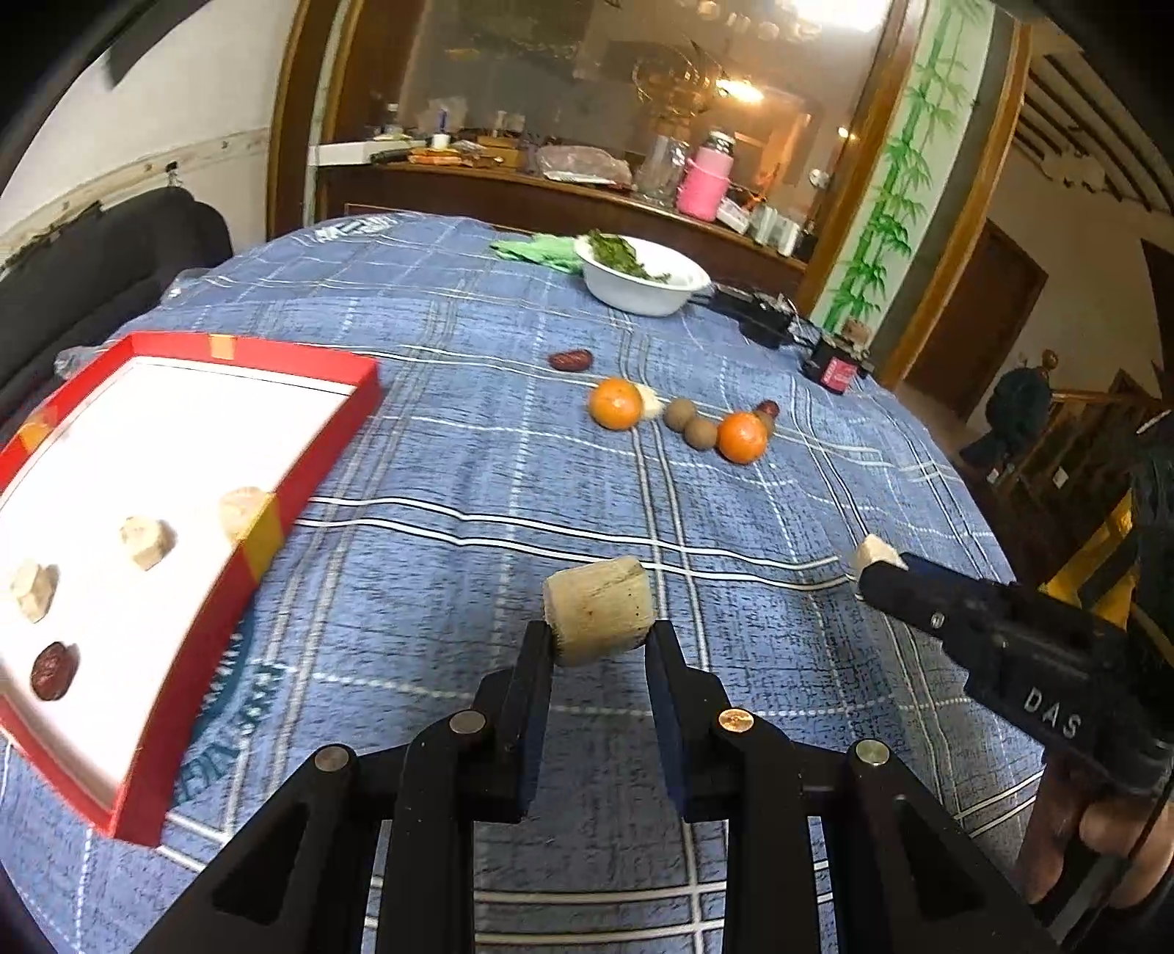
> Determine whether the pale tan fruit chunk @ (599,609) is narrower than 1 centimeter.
no
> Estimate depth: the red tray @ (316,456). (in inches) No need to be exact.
Maybe 7 inches.
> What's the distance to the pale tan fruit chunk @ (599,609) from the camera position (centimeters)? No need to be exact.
Somewhere near 11 centimeters.
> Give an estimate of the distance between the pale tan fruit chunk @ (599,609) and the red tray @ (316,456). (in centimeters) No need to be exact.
It's about 15 centimeters.
